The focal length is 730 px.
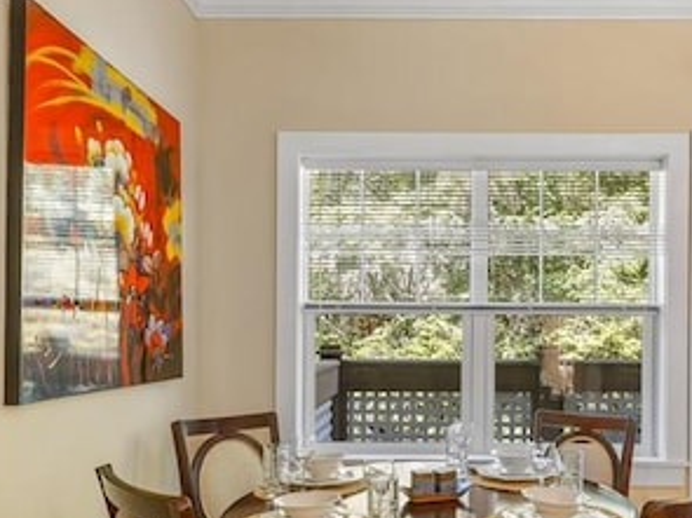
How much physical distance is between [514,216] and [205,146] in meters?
1.41

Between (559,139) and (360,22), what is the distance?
40.1 inches

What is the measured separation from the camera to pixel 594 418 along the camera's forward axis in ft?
8.70

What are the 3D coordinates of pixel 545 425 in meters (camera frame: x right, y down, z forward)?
(0.80, 0.67, 2.79)

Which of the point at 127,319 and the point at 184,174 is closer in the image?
the point at 127,319

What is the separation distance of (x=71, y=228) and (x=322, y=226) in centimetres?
135

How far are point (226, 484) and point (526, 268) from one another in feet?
5.18

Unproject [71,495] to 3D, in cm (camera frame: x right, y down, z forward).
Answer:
(-79, 70, 220)

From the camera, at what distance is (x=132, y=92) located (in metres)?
2.63

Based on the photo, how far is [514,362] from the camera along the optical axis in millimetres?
3217

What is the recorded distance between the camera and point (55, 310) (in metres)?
2.11

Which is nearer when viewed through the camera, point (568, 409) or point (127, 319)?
point (127, 319)

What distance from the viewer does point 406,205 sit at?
3.33 metres

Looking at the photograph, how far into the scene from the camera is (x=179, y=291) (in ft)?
9.91

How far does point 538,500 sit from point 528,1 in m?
2.24

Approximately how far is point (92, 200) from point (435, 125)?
154 cm

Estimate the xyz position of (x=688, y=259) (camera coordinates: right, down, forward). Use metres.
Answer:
(1.52, 0.00, 3.06)

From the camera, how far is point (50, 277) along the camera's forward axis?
2.10m

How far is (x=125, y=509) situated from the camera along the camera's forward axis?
1604mm

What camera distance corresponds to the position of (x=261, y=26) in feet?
11.3

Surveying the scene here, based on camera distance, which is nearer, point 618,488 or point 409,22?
point 618,488
